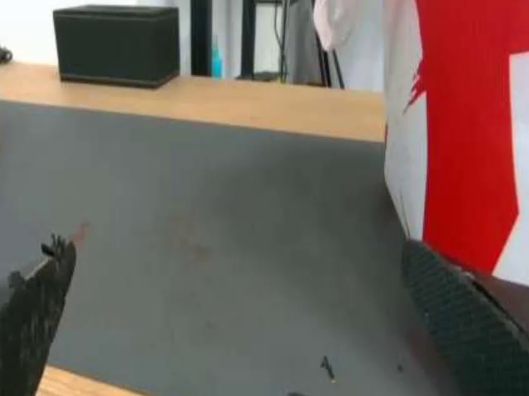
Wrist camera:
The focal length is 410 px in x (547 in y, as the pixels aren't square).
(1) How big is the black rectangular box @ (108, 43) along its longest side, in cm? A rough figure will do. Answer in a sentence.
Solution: The estimate for the length of the black rectangular box @ (108, 43) is 23 centimetres.
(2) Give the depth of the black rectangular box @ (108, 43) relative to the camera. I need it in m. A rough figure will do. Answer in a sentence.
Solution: Relative to the camera, the black rectangular box @ (108, 43) sits at a depth of 0.72 metres.
